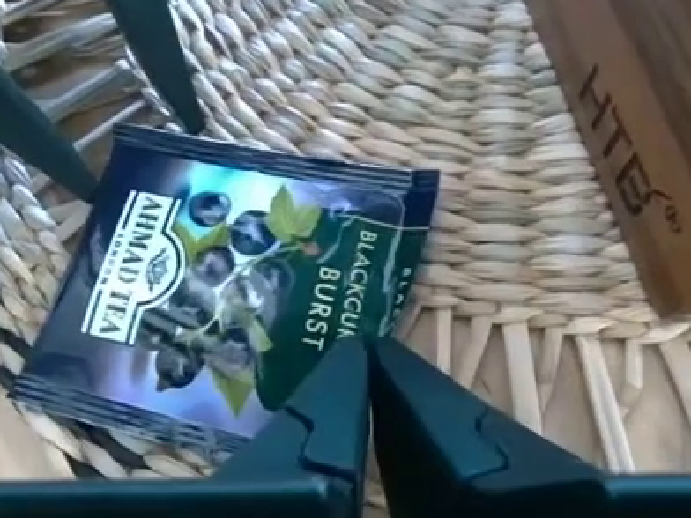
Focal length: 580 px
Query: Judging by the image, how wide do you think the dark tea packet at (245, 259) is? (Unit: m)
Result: It's about 0.069 m across.
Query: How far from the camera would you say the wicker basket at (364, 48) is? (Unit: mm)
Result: About 142 mm from the camera.
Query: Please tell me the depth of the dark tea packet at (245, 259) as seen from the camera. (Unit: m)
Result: I'd estimate 0.119 m.
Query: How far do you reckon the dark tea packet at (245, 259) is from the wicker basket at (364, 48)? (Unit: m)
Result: About 0.063 m apart.
